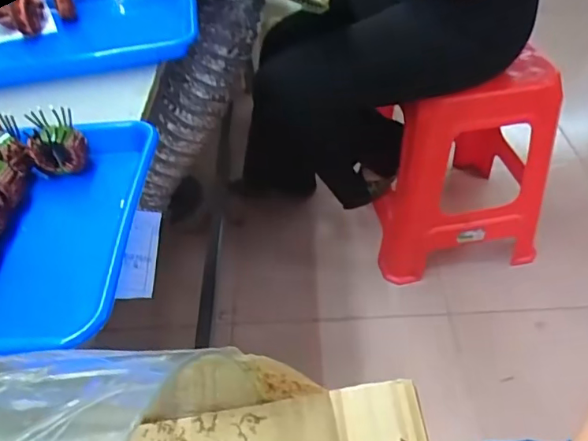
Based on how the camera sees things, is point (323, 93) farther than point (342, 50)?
Yes

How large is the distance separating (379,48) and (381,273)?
0.58m

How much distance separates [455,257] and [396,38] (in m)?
0.56

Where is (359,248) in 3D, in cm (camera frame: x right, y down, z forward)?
(17.1, 7.3, 135.8)

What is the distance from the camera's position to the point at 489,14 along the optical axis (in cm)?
79.8

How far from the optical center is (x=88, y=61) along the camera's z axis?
0.66 meters

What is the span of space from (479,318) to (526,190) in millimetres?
298

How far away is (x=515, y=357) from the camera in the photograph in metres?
1.10

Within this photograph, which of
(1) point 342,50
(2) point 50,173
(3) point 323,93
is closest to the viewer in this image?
(2) point 50,173

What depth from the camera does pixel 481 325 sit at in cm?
114.4

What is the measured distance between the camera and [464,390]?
42.39 inches

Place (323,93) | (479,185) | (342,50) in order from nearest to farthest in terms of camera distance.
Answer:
(342,50)
(323,93)
(479,185)

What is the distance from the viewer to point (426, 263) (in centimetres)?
120.6

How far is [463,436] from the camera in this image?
3.418 ft

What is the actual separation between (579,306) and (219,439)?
1115 mm

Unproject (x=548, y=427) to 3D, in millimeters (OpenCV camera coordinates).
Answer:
(507, 411, 1028)

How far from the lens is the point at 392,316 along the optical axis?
1.18m

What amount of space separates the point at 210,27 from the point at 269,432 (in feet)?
2.91

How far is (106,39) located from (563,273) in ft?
3.73

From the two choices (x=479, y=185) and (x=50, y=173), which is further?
(x=479, y=185)

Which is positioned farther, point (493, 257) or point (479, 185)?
point (479, 185)

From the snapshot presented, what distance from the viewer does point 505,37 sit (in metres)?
0.87

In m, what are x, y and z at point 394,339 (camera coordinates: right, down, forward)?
(0.223, 0.265, 1.147)
